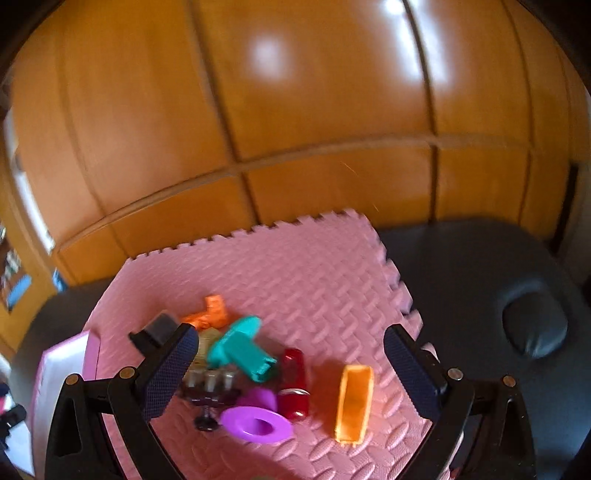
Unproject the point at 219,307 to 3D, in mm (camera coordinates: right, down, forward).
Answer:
(-91, 63, 275)

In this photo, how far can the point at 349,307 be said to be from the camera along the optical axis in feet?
0.850

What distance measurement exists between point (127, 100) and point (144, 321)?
422mm

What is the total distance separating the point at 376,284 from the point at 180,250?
0.391 meters

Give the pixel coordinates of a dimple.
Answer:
[533, 327]

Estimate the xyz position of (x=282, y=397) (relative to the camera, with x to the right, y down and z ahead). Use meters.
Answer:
(-0.007, 0.115, 0.163)

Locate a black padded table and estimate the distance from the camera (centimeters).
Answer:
(480, 281), 24.7 centimeters

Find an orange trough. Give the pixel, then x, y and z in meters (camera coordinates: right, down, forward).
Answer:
(354, 401), at (0.052, 0.116, 0.153)

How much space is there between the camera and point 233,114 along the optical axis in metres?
0.329

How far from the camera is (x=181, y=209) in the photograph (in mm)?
434

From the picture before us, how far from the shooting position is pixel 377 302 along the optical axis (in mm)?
255

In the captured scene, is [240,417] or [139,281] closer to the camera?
[240,417]

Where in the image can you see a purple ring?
[256, 423]

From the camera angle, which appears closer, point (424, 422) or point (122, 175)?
point (424, 422)

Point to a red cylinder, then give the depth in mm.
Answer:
[293,384], 172 mm

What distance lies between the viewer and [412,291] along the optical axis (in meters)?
0.258

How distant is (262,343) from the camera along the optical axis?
9.53 inches

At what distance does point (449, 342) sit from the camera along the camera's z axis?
0.188m

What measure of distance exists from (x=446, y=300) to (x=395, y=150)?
0.943 ft

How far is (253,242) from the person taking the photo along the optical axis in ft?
1.358

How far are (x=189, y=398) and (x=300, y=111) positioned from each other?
0.419 m

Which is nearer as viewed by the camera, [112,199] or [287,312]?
[287,312]

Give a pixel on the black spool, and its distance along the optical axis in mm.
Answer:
(154, 331), 229 mm
